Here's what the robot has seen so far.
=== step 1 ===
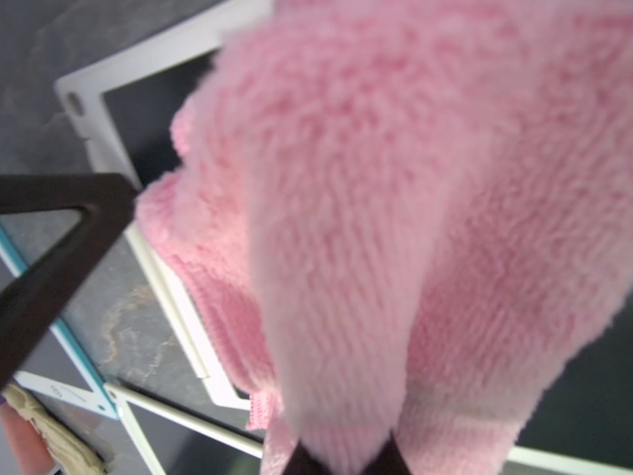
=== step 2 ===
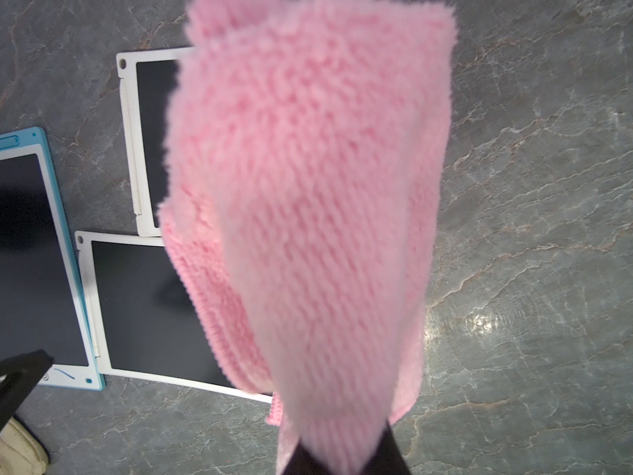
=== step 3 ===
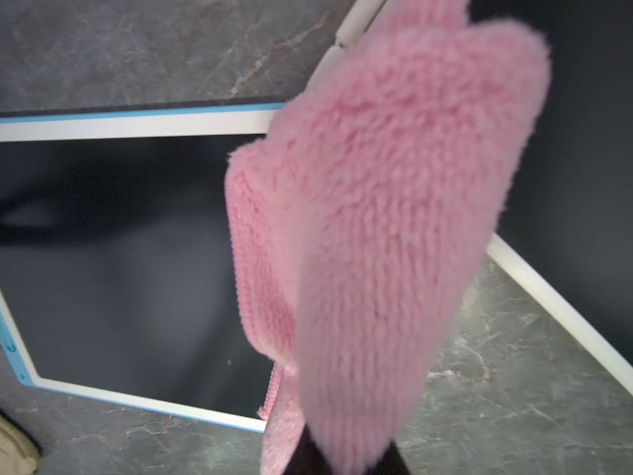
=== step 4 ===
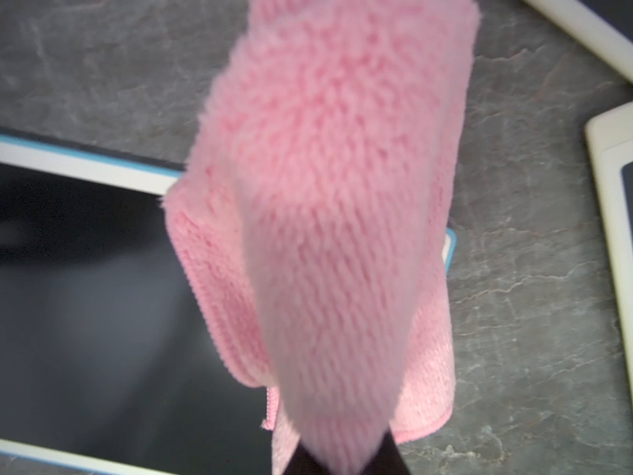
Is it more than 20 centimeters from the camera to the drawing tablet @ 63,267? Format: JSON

{"value": false}

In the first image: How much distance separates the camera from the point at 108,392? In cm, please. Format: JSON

{"value_cm": 22.1}

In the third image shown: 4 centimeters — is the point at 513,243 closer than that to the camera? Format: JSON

{"value": false}

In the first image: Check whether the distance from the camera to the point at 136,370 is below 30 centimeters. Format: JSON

{"value": true}

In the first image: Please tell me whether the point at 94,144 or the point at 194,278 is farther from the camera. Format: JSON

{"value": "point at 94,144"}

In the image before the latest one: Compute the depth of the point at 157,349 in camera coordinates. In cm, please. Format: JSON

{"value_cm": 18.6}

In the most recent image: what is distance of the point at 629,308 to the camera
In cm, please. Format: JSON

{"value_cm": 11.9}

